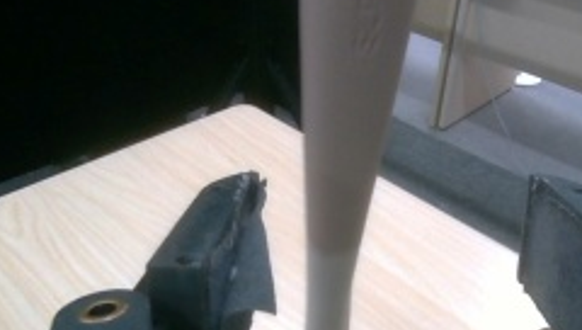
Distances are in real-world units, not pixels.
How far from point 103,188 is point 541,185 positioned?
23.81 inches

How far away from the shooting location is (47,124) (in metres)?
1.171

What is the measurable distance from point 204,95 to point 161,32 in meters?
0.239

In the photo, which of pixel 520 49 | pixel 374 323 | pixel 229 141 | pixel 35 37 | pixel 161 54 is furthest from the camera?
pixel 520 49

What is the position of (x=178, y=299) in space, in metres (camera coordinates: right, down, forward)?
(-0.015, 0.018, 0.072)

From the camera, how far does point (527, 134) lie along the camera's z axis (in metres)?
1.932

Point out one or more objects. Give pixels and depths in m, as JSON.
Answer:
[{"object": "handle", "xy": [352, 66], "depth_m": 0.111}]

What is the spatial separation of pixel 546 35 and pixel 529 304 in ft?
4.250

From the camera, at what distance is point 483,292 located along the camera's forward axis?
1.626 feet

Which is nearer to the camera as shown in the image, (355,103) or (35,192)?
(355,103)

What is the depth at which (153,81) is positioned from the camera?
133.9cm

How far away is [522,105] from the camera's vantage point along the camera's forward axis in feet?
6.942

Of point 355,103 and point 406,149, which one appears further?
point 406,149

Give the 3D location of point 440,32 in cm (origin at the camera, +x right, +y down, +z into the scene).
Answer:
(52.3, -46.1, 180.4)

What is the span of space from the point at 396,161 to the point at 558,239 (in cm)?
175.3

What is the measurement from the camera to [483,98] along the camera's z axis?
6.784 feet

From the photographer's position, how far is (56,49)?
3.656 ft

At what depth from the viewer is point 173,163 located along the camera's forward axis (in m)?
0.677
